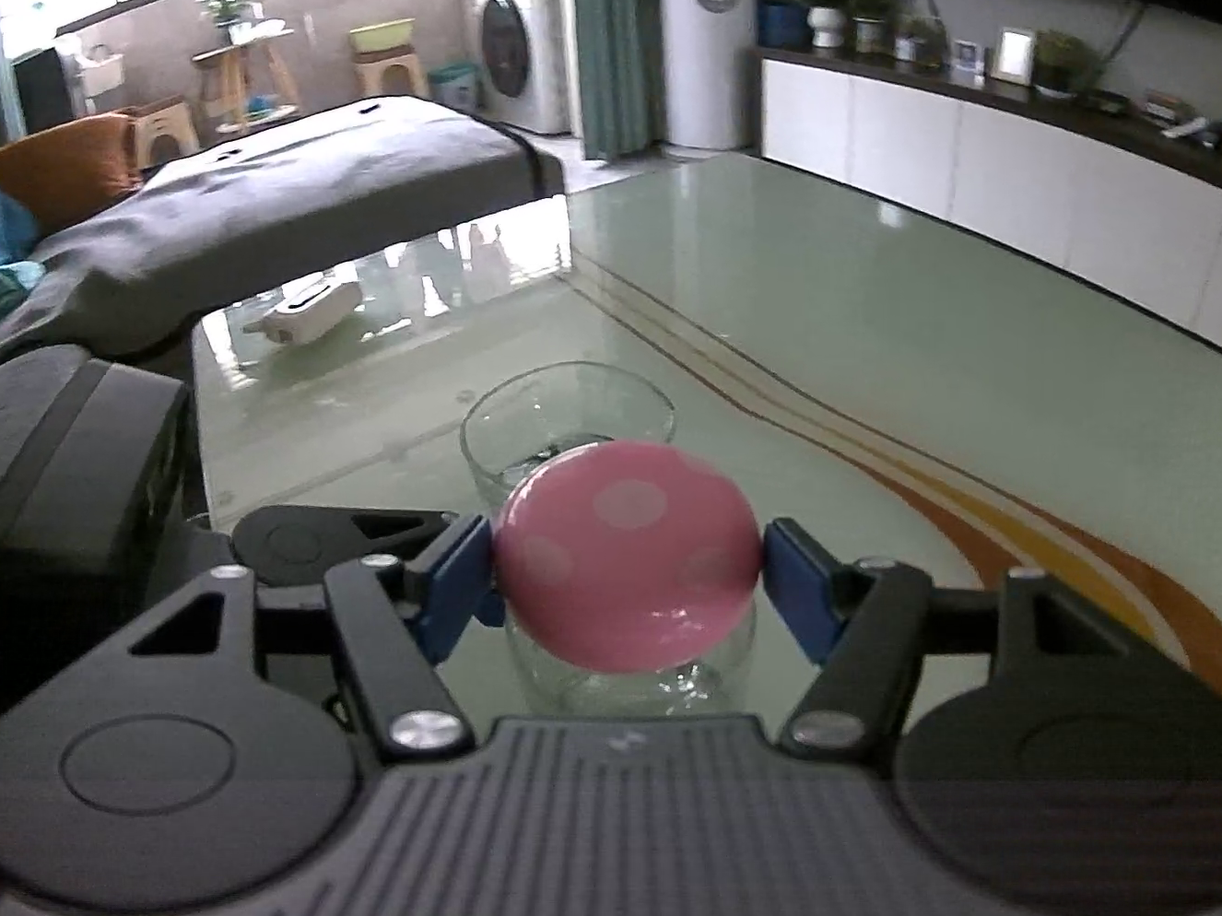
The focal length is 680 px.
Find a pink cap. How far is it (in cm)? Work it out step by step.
Location: (624, 550)
Edge pixels: (499, 577), (759, 536)
Size in the image = sqrt((759 - 499)**2 + (577 - 536)**2) = 263 px
Real size ~ 4.9 cm
Distance from the camera = focal length * real size / size in the image = 680 * 4.9 / 263 = 12.7 cm
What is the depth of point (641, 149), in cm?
233.4
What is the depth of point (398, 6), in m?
2.676
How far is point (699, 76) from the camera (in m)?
2.097
